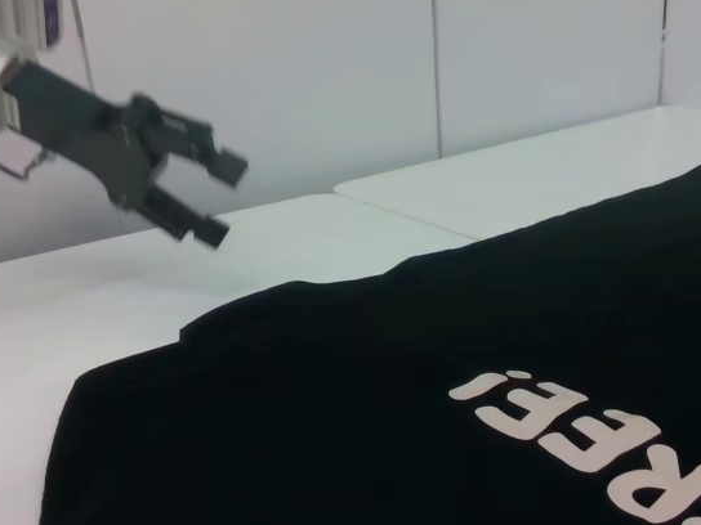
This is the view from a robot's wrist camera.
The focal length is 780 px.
Which of these is closer to the viewer: pixel (x=562, y=86) or pixel (x=251, y=384)?
Answer: pixel (x=251, y=384)
Which of these is closer to the viewer: pixel (x=338, y=247) or the shirt at pixel (x=349, y=444)?
Answer: the shirt at pixel (x=349, y=444)
Which of these is closer to the viewer: pixel (x=528, y=471) or pixel (x=28, y=308)?
Answer: pixel (x=528, y=471)
Please report the distance between the lens and pixel (x=355, y=344). (Unit: inches)
Answer: Somewhere near 19.1 inches.
Determine whether pixel (x=574, y=283) is positioned at a distance of less than 30 inches from the camera.
Answer: Yes.
In three-dimensional space, how far apart are pixel (x=355, y=344) and the shirt at pixel (x=349, y=444)? (Unit: inches)
Answer: roughly 4.3 inches
